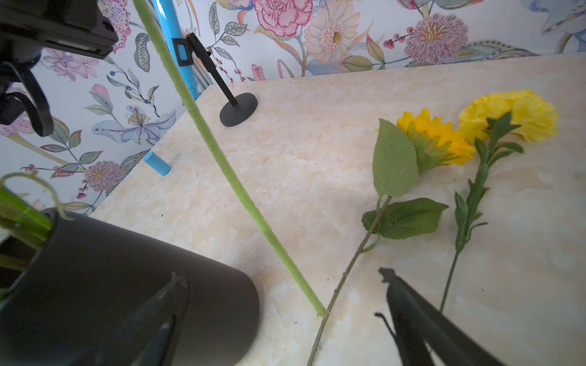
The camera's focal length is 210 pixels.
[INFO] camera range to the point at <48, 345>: 95 millimeters
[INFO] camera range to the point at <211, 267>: 205 millimeters
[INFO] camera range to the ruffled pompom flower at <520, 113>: 219 millimeters
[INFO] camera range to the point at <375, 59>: 435 millimeters
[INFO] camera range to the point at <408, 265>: 217 millimeters
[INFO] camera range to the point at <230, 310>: 198 millimeters
